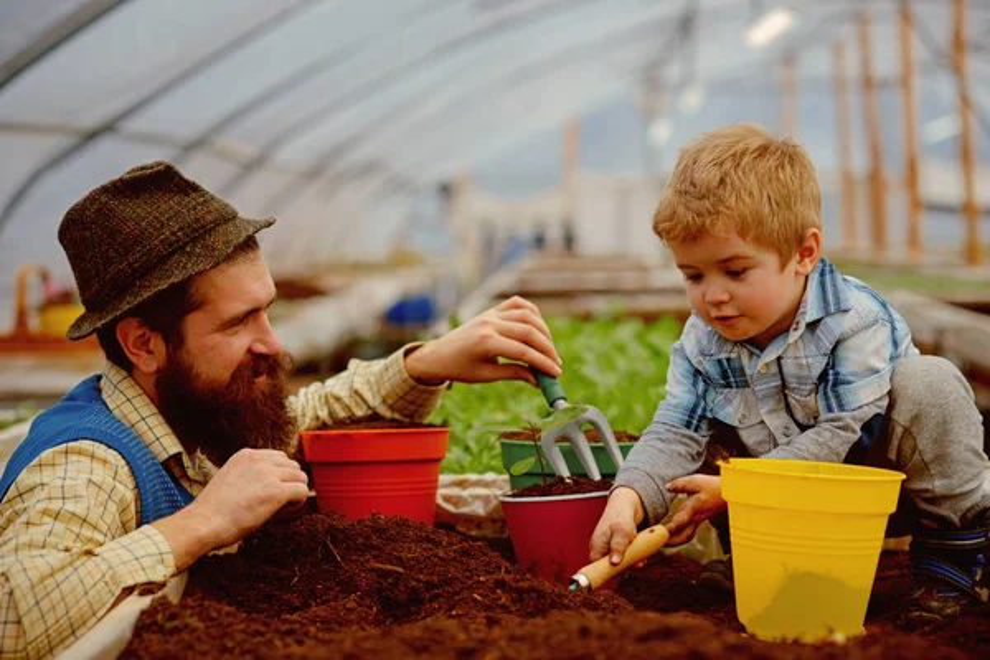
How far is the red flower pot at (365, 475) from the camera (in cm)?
252.9
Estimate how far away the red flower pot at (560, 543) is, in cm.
225.0
